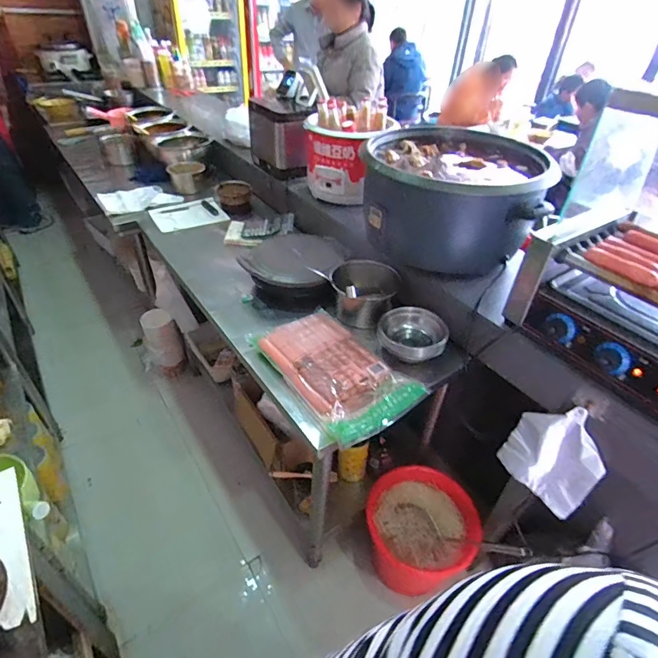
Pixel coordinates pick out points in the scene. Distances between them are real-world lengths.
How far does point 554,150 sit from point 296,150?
180.9cm

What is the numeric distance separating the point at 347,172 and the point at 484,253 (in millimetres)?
494

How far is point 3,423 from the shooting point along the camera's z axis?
1.148 meters

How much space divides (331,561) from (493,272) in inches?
38.96

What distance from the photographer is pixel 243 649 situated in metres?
1.142

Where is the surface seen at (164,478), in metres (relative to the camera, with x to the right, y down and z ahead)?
(-0.589, 0.537, 1.512)

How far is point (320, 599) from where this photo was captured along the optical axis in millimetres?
1261

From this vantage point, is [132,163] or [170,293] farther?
[132,163]

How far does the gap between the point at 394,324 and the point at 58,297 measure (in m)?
1.893

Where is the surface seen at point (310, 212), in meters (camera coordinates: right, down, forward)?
(-0.062, -0.397, 1.433)

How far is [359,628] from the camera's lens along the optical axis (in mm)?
1207

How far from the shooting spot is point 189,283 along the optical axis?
3.840ft

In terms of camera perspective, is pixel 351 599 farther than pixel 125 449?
No

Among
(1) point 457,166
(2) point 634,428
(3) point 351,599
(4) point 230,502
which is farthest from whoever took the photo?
(4) point 230,502

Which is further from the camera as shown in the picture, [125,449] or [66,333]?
[66,333]

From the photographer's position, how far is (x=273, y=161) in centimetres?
146.8

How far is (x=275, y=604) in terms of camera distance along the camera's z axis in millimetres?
1239

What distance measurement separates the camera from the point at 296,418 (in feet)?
2.880

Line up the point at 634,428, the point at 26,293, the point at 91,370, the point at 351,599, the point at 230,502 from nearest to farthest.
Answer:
the point at 634,428
the point at 351,599
the point at 230,502
the point at 91,370
the point at 26,293

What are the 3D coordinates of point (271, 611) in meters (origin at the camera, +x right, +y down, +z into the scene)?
(-0.166, 0.819, 1.222)

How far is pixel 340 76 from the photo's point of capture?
1.879m

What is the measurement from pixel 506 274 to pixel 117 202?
132.7cm

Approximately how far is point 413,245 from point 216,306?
0.535 m
